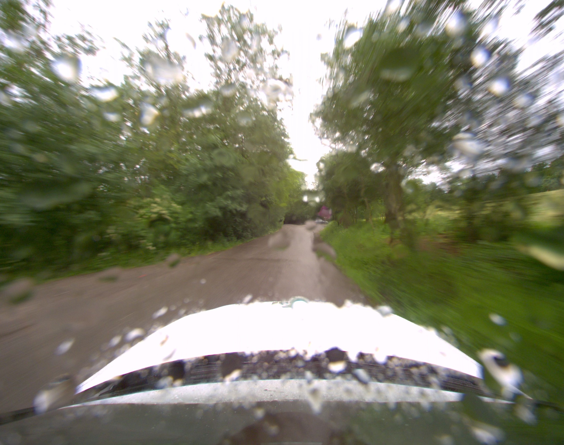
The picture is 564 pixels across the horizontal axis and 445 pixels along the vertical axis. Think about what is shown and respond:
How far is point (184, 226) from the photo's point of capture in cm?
1072

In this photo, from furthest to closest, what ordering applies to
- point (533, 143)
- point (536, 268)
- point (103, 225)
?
point (103, 225) > point (533, 143) > point (536, 268)

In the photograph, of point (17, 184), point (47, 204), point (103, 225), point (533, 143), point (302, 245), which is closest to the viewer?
point (533, 143)

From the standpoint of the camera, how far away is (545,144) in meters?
4.40

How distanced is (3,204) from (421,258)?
1287cm

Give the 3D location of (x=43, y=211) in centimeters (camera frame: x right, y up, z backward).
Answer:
(-926, 37, -807)

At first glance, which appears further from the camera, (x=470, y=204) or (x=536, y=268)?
(x=470, y=204)

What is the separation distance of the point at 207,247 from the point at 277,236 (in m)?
10.2

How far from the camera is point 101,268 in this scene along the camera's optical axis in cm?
929

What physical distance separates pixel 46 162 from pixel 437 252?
1453 cm

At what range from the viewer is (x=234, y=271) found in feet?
23.0

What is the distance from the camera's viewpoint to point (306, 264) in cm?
791

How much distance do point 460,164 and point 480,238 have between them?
2478 mm

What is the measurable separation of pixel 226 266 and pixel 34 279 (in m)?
7.48

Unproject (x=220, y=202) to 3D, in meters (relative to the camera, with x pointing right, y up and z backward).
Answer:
(-3.72, 1.05, -12.02)

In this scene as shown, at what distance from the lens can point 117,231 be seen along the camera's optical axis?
9437 millimetres

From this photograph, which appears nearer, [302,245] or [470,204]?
[470,204]

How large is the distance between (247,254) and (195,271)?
3773 mm

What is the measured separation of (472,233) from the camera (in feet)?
20.4

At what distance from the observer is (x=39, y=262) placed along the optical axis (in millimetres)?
8449

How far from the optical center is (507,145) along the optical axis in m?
5.52

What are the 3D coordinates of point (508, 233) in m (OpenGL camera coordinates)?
(5.99, -0.34, -5.68)
